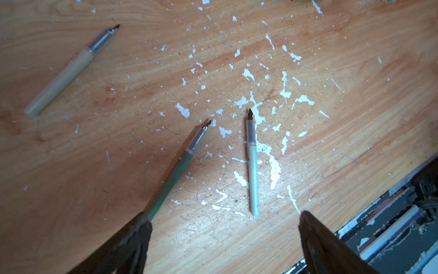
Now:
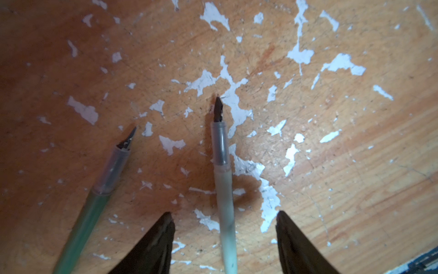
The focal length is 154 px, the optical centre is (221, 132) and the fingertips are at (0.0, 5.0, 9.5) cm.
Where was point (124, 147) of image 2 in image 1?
[206, 128]
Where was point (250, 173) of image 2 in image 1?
[264, 151]
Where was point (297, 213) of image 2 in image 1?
[290, 178]
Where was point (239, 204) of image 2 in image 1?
[258, 170]
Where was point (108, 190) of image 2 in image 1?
[193, 153]
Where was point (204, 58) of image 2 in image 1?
[243, 91]
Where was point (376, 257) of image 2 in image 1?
[337, 211]
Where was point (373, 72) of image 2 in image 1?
[318, 104]
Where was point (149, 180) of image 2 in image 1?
[211, 152]
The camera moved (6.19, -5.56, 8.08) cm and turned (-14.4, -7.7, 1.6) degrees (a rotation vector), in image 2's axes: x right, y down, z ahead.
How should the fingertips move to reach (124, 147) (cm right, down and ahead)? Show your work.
Same point in image 1: (206, 128)
Lens distortion: small
Without the rotation = (206, 128) rotated by (14.4, 7.7, -1.6) degrees = (226, 88)
Shift in x = 226 - 124 = 102 px
Pixels from centre = 226 - 221 = 5 px
Depth = (focal length * move right - pixels from centre * move ahead) / shift = (154 * 6.19 - 5 * 8.08) / 102 = (953.26 - 40.4) / 102 = 912.86 / 102 = 8.9 cm
Right of the camera = (x - centre x) * depth / focal length = (124 - 221) * 8.9 / 154 = -5.6 cm
Down from the camera = (y - centre y) * depth / focal length = (147 - 132) * 8.9 / 154 = 0.9 cm
Offset = (right, down, depth) - fingertips = (-5.6, 0.9, 8.9) - (0.0, 5.0, 9.5) = (-5.6, -4.1, -0.6) cm
Between the fingers? no
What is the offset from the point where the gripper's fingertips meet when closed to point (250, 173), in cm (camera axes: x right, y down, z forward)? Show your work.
Same point in image 1: (264, 151)
Lens distortion: small
Without the rotation = (264, 151) rotated by (14.4, 7.7, -1.6) degrees = (288, 110)
Shift in y = 110 - 173 = -63 px
Pixels from centre = 110 - 132 = -22 px
Depth = (focal length * move down - pixels from centre * move ahead) / shift = (154 * (-5.56) - (-22) * 8.08) / (-63) = (-856.24 - (-177.76)) / (-63) = -678.48 / (-63) = 10.8 cm
Right of the camera ≈ 2.0 cm
Down from the camera ≈ 2.7 cm
Offset = (right, down, depth) - fingertips = (2.0, 2.7, 10.8) - (0.0, 5.0, 9.5) = (2.0, -2.3, 1.3) cm
Between the fingers? no
